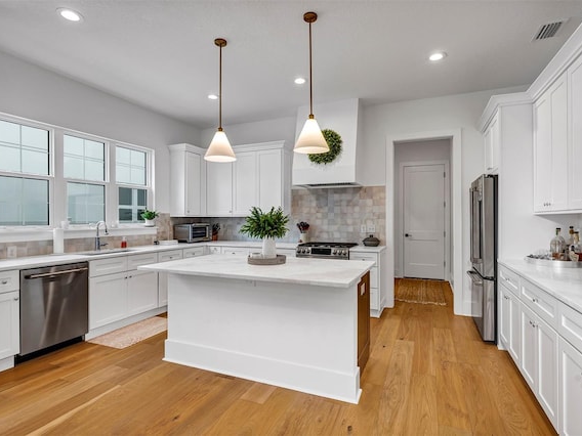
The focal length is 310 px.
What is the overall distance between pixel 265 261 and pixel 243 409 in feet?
3.53

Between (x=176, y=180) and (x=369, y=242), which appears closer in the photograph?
(x=369, y=242)

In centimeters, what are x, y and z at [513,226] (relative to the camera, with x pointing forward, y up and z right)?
(304, -9, 220)

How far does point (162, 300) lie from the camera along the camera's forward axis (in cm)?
435

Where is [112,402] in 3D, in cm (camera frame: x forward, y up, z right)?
(227, -131, -126)

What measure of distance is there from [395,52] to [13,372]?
4483 mm

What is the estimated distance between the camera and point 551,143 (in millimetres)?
2565

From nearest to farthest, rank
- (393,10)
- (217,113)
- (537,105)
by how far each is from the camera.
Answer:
(393,10)
(537,105)
(217,113)

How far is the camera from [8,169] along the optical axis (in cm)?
330

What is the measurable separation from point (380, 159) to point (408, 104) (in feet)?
2.72

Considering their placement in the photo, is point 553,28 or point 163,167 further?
point 163,167

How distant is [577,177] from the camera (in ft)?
7.06

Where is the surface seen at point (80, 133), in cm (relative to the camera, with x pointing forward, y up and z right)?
(391, 103, -256)

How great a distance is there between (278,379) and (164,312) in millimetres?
2577

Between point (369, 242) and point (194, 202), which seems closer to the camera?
point (369, 242)

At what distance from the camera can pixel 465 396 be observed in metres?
2.24

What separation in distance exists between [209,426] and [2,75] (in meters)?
3.75

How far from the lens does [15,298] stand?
281cm

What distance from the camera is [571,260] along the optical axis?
248cm

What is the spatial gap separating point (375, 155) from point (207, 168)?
9.20 feet

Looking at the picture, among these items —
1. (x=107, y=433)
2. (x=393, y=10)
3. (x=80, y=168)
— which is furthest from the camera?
(x=80, y=168)

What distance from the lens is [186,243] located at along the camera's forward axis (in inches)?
196

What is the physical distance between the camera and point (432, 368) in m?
2.67
